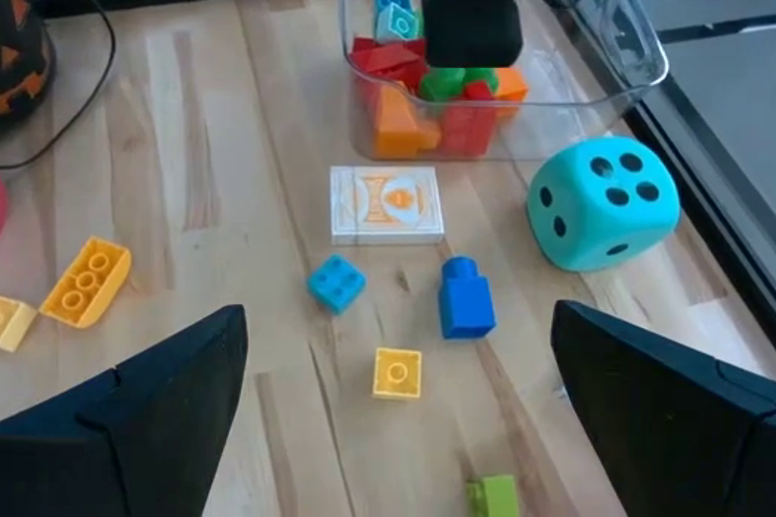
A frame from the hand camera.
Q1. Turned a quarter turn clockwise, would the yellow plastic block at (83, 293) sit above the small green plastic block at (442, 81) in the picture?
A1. yes

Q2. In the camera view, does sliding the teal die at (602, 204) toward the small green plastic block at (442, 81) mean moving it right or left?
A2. left

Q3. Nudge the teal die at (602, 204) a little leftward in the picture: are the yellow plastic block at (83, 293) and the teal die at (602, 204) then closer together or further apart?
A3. closer together

